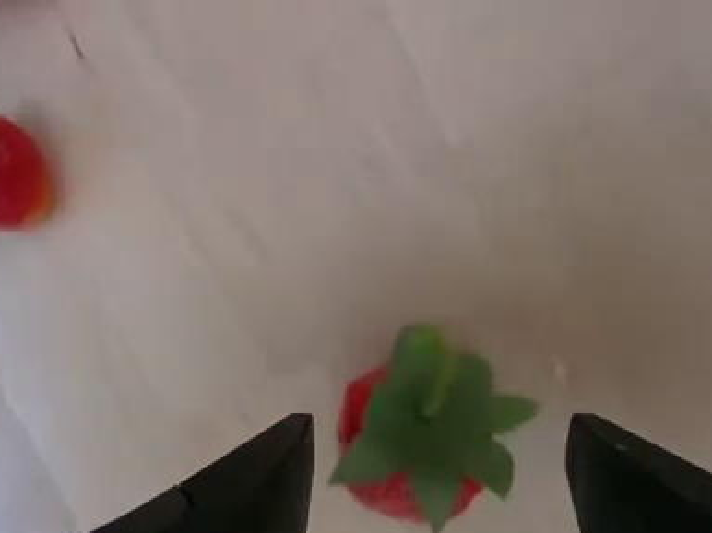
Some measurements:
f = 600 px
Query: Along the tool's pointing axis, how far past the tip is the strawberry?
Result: 0.6 centimeters
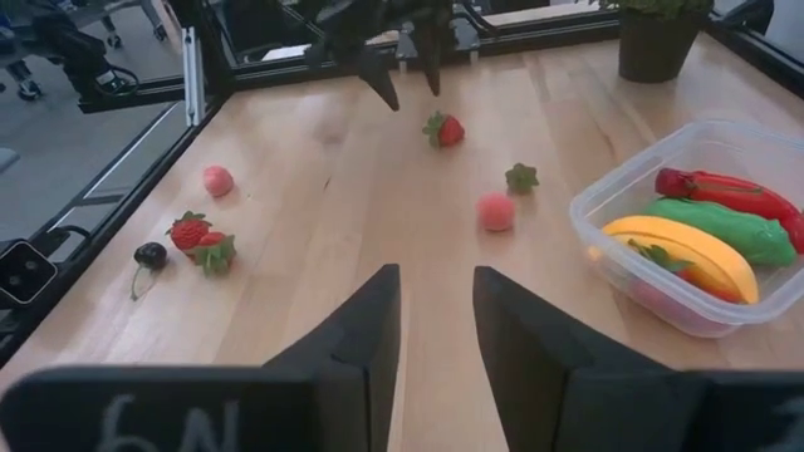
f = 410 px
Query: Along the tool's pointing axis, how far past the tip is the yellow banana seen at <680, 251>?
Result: 13.8 centimeters
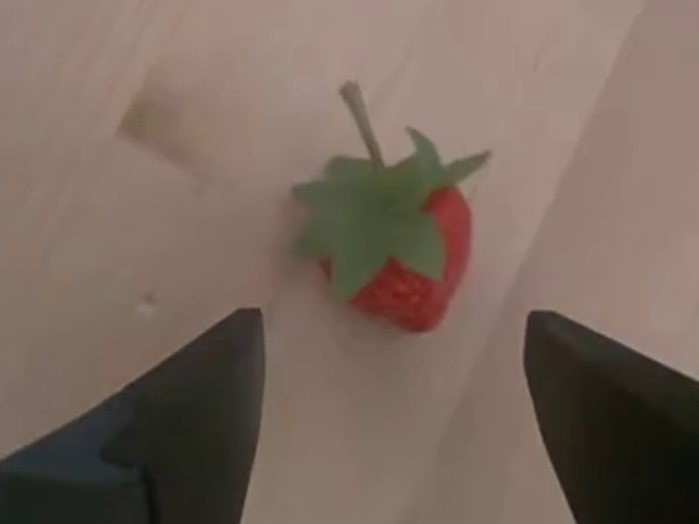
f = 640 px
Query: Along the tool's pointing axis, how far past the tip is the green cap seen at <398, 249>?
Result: 1.2 centimeters
